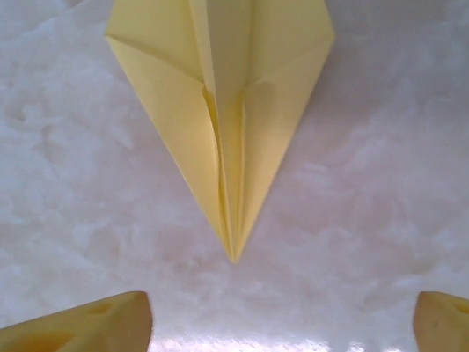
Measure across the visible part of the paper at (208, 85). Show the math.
True span ≈ 10.3 cm
Endpoints: (109, 42), (297, 123)
Span in the image = √((297 - 109)² + (123 - 42)²) = 205 px
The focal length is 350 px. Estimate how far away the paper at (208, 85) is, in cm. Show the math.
Depth = focal length · true span / span in the image = 350 · 10.3 / 205 = 17.6 cm
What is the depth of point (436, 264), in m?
0.202
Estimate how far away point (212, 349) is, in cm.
21.1
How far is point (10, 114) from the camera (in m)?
0.211
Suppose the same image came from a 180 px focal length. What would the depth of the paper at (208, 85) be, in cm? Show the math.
Depth = focal length · true span / span in the image = 180 · 10.3 / 205 = 9.0 cm
